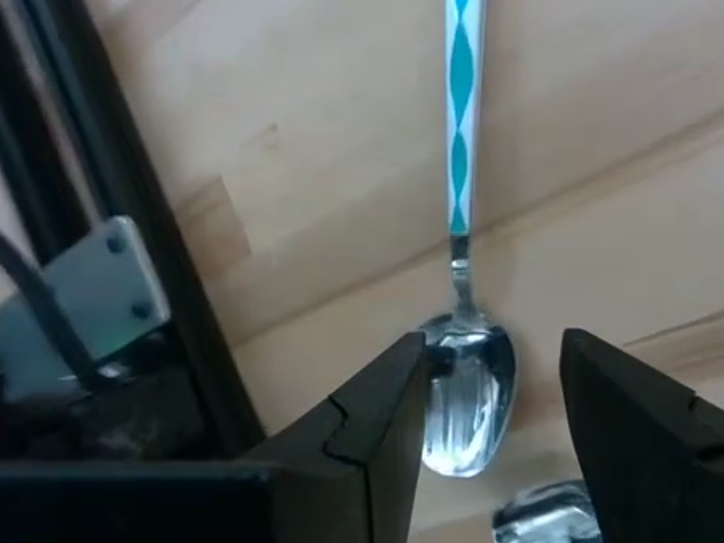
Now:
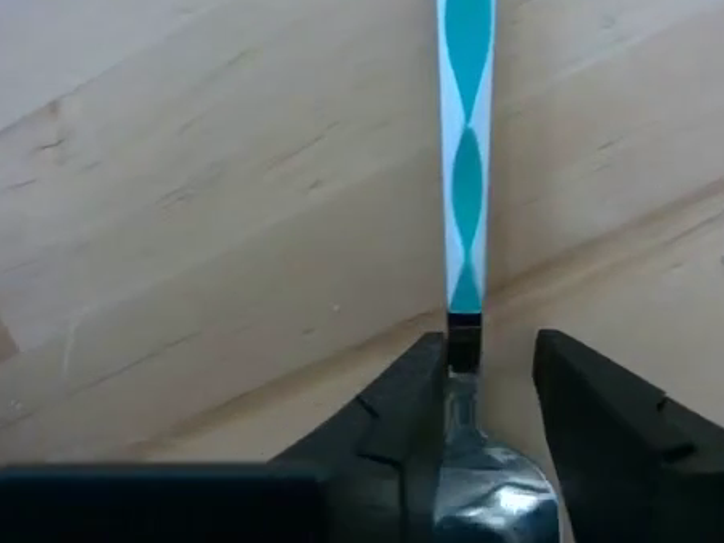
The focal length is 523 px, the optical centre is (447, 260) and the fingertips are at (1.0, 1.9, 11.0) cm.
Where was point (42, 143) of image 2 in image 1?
[268, 144]
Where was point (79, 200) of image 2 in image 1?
[283, 174]
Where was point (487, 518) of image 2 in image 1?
[452, 341]
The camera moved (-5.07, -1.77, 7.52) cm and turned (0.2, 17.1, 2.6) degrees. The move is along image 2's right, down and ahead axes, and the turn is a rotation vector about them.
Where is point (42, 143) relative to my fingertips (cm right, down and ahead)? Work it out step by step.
Match in image 1: (268, 144)
Lens distortion: small, but the shift is too small to rely on once the turn is undone
Estimated depth ~ 10.7 cm
Right of the camera = (x - centre x) * depth / focal length = (42 - 447) * 10.7 / 523 = -8.3 cm
Down from the camera = (y - centre y) * depth / focal length = (143 - 260) * 10.7 / 523 = -2.4 cm
From the fingertips = (right, down, depth) - fingertips = (-8.3, -2.4, 10.7) - (1.0, 1.9, 11.0) = (-9.3, -4.3, -0.3) cm
Between the fingers? no
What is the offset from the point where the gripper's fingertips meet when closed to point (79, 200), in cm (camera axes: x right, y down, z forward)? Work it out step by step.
Match in image 1: (283, 174)
Lens distortion: small
With the camera's turn undone = (283, 174) rotated by (-0.2, -17.1, -2.6) degrees = (83, 175)
Shift in y = 175 - 200 = -25 px
Pixels from centre = 175 - 260 = -85 px
Depth = (focal length * move down - pixels from centre * move ahead) / shift = (523 * (-1.77) - (-85) * 7.52) / (-25) = (-925.71 - (-639.2)) / (-25) = -286.51 / (-25) = 11.5 cm
Right of the camera = (x - centre x) * depth / focal length = (79 - 447) * 11.5 / 523 = -8.1 cm
Down from the camera = (y - centre y) * depth / focal length = (200 - 260) * 11.5 / 523 = -1.3 cm
From the fingertips = (right, down, depth) - fingertips = (-8.1, -1.3, 11.5) - (1.0, 1.9, 11.0) = (-9.1, -3.2, 0.5) cm
Between the fingers? no
